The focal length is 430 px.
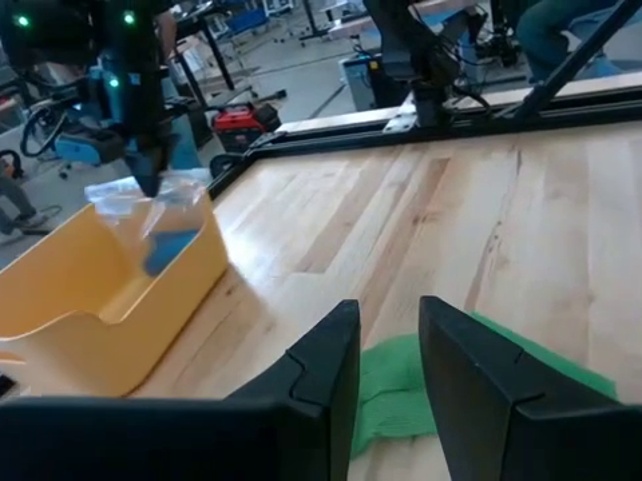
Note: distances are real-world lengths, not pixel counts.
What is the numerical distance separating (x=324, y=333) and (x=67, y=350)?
388mm

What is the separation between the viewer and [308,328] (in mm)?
441

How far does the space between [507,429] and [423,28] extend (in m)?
0.64

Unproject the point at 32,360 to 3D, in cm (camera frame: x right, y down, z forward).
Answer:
(-25.2, 10.5, 38.8)

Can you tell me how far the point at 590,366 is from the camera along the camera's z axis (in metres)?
0.31

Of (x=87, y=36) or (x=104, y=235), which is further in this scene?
(x=104, y=235)

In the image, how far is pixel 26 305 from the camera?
1.656 ft

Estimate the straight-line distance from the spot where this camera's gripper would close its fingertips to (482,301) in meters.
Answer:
0.32

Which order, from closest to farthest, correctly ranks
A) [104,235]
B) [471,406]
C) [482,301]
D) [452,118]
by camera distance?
[471,406], [482,301], [104,235], [452,118]

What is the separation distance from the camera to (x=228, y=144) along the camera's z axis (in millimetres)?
3118

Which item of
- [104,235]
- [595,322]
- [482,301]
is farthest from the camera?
[104,235]

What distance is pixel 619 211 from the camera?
0.43 m

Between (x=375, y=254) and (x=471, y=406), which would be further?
(x=375, y=254)

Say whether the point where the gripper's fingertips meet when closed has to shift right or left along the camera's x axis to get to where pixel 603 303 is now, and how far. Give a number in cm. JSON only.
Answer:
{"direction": "right", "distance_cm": 22.0}

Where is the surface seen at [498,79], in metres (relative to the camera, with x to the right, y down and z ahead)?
(1.213, -1.102, 2.897)

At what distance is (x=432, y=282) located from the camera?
0.43 m

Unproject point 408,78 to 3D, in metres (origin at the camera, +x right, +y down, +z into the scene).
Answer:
(0.129, -0.239, 0.631)

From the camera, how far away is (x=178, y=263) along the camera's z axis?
49.5 cm

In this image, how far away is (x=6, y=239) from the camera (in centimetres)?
362.9

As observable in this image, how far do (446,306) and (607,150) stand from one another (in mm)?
551

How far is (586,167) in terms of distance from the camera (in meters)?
0.51

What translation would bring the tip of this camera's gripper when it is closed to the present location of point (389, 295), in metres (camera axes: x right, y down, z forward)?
(0.055, 0.037, 0.330)

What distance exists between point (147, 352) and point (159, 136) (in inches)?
9.06

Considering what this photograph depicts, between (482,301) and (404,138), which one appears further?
(404,138)

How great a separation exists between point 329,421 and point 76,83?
0.48 m

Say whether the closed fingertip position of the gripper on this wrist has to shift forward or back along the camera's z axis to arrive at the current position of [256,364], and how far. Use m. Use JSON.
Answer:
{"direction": "forward", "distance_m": 0.314}

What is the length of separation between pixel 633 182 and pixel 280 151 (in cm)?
59.0
